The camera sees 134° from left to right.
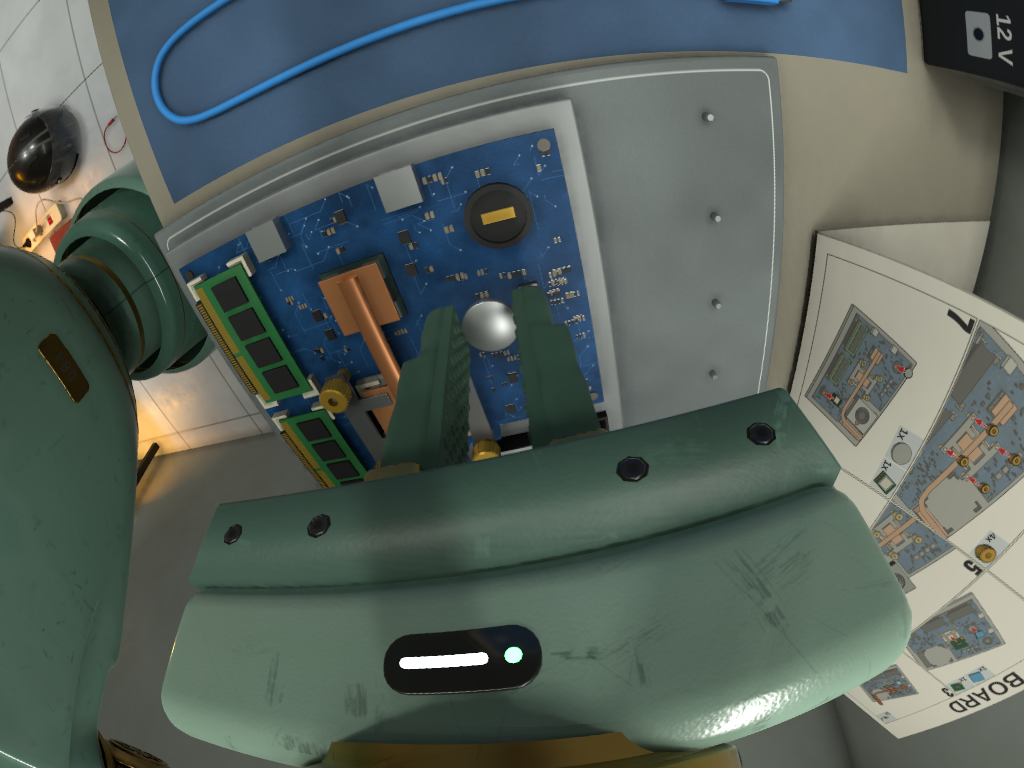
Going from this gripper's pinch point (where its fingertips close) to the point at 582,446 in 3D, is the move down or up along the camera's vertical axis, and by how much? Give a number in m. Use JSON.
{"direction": "down", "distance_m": 0.031}

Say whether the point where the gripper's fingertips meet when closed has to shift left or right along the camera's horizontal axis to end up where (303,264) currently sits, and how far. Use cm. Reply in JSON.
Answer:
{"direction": "left", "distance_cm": 7.7}

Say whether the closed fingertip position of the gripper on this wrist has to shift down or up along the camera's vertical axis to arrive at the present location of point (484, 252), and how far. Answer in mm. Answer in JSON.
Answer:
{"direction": "up", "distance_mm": 28}

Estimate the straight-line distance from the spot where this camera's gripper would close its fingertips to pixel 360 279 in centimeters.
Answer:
5.4

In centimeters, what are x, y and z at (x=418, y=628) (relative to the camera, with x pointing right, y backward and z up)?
(-1.1, -4.7, -3.0)

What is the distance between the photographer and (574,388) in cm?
9.6

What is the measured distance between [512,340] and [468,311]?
1.9 cm

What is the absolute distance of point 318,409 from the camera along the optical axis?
0.20 m

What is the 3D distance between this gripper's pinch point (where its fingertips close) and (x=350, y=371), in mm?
81

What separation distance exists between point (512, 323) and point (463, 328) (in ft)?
0.06

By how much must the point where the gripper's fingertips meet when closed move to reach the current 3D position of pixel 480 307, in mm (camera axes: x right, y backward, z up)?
(-3, 6, 4)

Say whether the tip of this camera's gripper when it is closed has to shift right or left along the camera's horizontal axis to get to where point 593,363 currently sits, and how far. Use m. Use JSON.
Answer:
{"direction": "right", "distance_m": 0.045}

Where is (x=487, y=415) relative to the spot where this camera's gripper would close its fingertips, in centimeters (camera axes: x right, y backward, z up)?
(-0.4, -6.3, -3.7)

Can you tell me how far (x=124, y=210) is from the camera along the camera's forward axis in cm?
34.6

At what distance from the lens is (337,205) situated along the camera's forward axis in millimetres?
145

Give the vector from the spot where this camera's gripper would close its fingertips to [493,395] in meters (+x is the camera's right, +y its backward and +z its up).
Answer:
(-0.001, -0.055, -0.027)

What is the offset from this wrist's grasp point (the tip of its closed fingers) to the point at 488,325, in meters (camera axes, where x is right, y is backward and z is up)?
(0.000, 0.002, -0.002)

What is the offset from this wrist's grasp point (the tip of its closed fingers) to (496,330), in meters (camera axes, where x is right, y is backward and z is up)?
(0.002, 0.001, -0.003)

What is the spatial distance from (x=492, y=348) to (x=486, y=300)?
0.061 feet

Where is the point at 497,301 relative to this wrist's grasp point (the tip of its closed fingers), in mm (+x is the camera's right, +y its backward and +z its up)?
(3, 7, 6)
